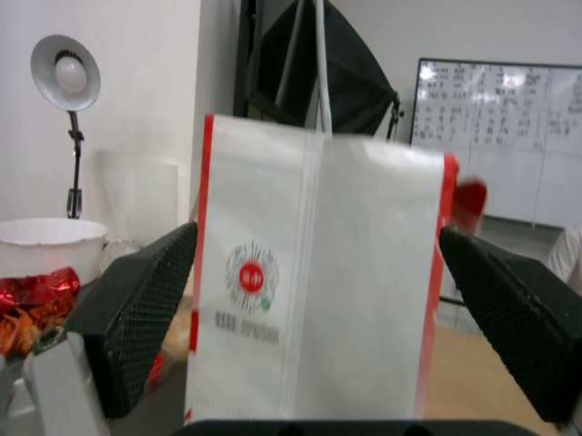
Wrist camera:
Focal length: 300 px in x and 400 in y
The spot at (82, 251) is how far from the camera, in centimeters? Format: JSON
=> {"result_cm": 63}
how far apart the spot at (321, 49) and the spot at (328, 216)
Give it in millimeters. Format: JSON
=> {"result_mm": 1209}
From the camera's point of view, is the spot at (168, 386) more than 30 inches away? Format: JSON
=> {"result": false}
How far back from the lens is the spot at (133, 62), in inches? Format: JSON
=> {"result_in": 35}
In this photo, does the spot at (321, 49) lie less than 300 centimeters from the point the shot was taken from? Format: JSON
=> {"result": true}
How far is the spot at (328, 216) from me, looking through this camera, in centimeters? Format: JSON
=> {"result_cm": 21}
